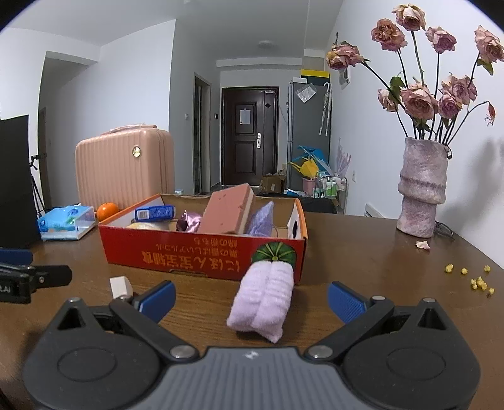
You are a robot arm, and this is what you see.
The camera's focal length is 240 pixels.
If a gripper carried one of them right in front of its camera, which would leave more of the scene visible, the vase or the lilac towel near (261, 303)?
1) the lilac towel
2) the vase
1)
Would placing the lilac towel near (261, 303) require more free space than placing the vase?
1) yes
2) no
2)
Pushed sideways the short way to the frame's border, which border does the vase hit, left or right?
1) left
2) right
2)
